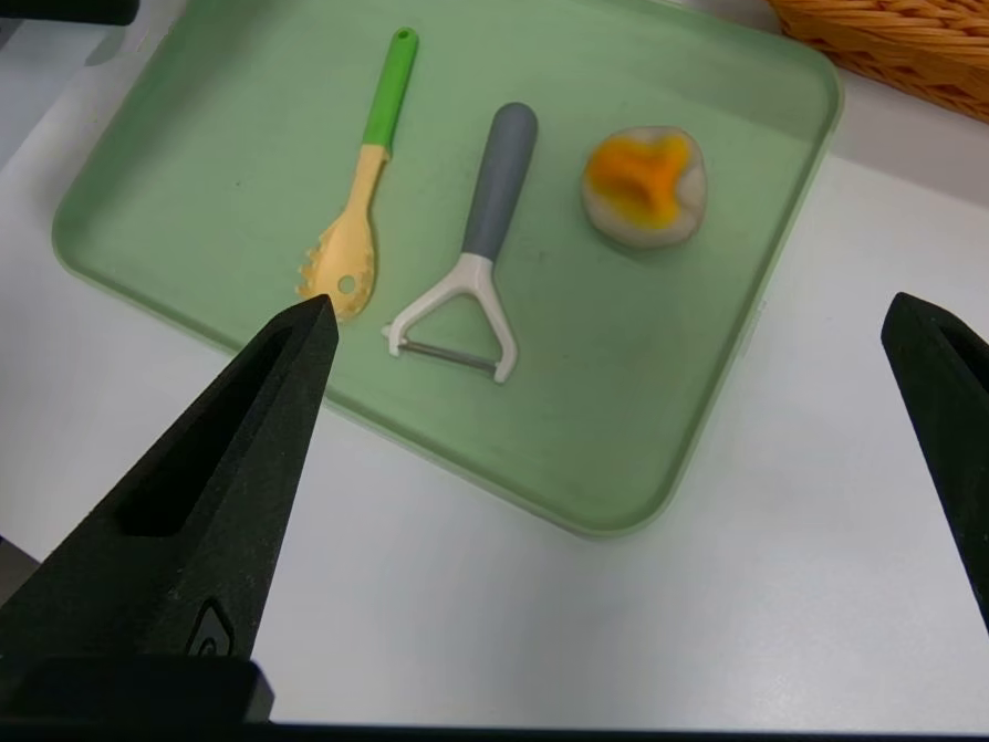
Prompt: What's the food's width (mm)? Number only.
Response: 58

Prompt: How far back from the lens is the peeler near <512, 126> (mm)? Number only.
Response: 366

Prompt: Which object lies further away from the lens, the tray or the food?
Response: tray

Prompt: how far away is the wicker basket from the camera in this shot
[mm] Number only.
Response: 275

